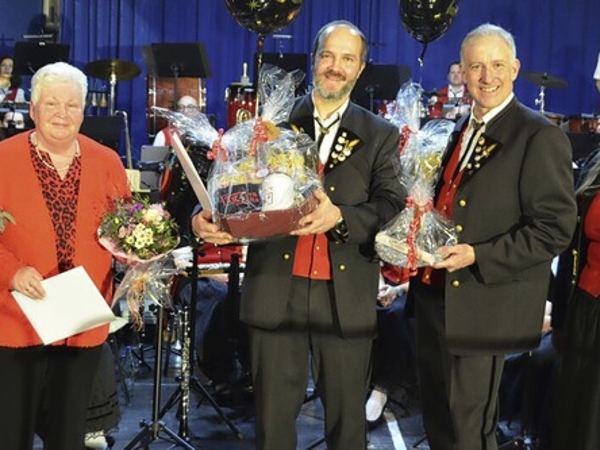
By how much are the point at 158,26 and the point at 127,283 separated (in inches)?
462

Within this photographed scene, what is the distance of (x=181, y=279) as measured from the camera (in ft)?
19.1

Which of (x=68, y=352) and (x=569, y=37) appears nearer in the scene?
(x=68, y=352)

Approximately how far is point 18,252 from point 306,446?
2.40m

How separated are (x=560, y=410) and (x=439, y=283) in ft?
2.41

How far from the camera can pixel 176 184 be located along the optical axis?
377cm

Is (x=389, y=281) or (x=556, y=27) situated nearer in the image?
(x=389, y=281)

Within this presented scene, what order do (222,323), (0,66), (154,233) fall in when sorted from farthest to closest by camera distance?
(0,66)
(222,323)
(154,233)

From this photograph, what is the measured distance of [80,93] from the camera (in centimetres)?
331

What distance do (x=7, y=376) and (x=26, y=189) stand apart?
682 mm

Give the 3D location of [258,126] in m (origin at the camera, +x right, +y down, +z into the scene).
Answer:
(-0.14, -0.35, 3.16)

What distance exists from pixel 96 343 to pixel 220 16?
1201 cm

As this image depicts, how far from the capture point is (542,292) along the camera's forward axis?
3436 millimetres

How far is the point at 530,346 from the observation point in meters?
3.41

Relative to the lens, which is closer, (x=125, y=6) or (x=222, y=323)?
(x=222, y=323)

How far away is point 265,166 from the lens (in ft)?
10.1

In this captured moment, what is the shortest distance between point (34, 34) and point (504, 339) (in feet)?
40.0

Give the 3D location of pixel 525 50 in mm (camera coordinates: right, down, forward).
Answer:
(3705, -2871, 14907)

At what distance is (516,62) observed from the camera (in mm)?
3430

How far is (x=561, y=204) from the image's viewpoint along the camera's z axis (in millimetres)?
3258

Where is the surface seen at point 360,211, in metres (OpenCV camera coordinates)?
(0.22, -0.05, 3.30)

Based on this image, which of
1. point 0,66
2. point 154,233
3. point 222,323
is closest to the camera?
point 154,233

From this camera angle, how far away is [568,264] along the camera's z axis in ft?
12.3
